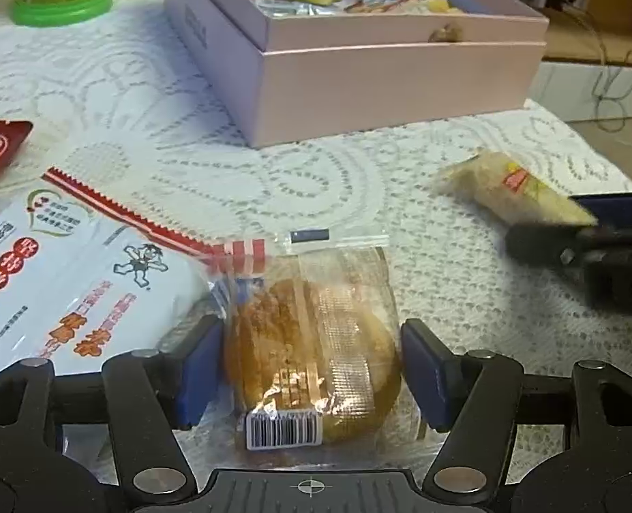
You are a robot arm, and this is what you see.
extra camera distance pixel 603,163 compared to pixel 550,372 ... 11.7 cm.
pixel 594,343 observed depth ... 18.5 cm.
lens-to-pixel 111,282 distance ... 15.7 cm.
